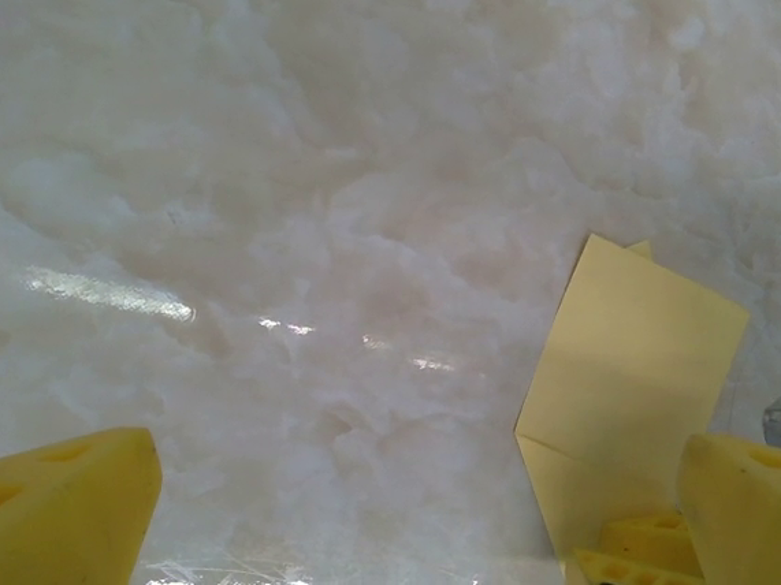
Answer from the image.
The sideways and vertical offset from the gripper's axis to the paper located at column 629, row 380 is 4 in to the right and 4 in down.
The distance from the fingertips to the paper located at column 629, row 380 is 8 in.
